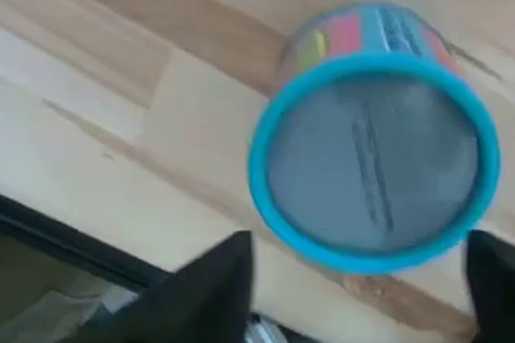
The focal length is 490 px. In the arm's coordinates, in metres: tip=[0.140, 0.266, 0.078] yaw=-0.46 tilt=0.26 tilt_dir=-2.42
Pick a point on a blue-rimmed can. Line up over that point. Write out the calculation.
Blue-rimmed can: at (373, 137)
Spot straight below the gripper: (374, 176)
Error right in the image ≈ -0.001 m
Error up in the image ≈ 0.012 m
Image right, in the arm's axes = (cos(yaw), sin(yaw)) = (cos(-0.46), sin(-0.46)) = (0.896, -0.444)
Image up, in the arm's axes = (-sin(yaw), cos(yaw)) = (0.444, 0.896)
Move = error right · image right + error up · image up = -0.001 · (0.896, -0.444) + 0.012 · (0.444, 0.896) = (0.004, 0.011) m
Target = tip + move = (0.140, 0.266) + (0.004, 0.011) = (0.144, 0.277) m
Length of the move = √(0.004² + 0.011²) = 0.012 m
Already lined up (within 0.02 m)? 0.012 < 0.02, so yes
